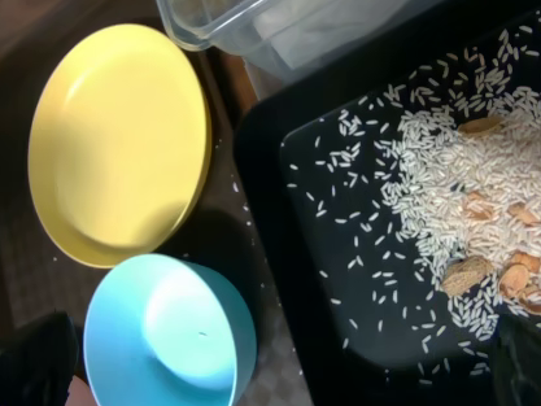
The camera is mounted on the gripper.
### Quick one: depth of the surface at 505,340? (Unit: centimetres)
9.1 centimetres

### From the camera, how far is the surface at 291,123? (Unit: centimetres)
25.9 centimetres

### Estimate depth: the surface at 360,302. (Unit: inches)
9.6 inches

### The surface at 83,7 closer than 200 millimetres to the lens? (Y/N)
N

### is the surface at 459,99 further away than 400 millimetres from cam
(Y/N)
N

